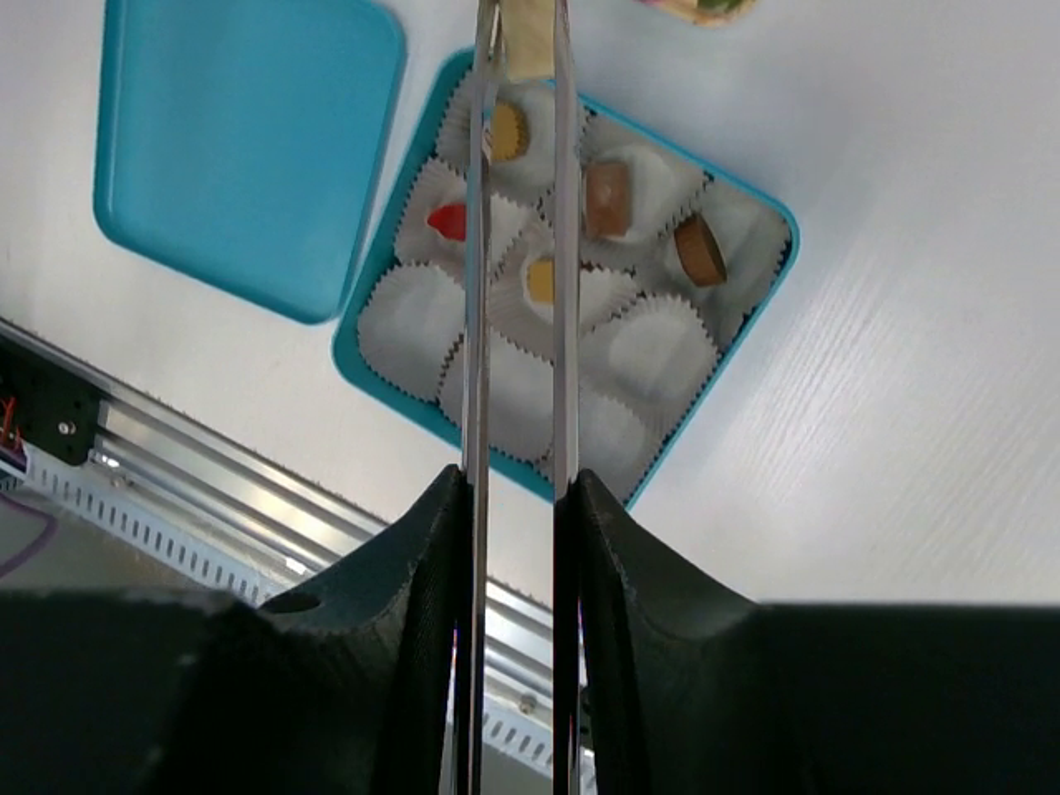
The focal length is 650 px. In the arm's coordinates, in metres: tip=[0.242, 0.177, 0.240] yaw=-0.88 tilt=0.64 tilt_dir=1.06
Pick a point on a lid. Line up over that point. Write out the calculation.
Lid: at (244, 108)
Spot straight below the gripper: (628, 329)
Error right in the image ≈ -0.237 m
Error up in the image ≈ 0.117 m
Image right, in the arm's axes = (cos(yaw), sin(yaw)) = (cos(-0.88), sin(-0.88)) = (0.637, -0.771)
Image up, in the arm's axes = (-sin(yaw), cos(yaw)) = (0.771, 0.637)
Move = error right × image right + error up × image up = -0.237 × (0.637, -0.771) + 0.117 × (0.771, 0.637) = (-0.061, 0.257) m
Target = tip + move = (0.242, 0.177) + (-0.061, 0.257) = (0.181, 0.434) m
Length of the move = √((-0.061)² + 0.257²) = 0.264 m
Lined up already (within 0.02 m)? 0.264 ≥ 0.02, so no
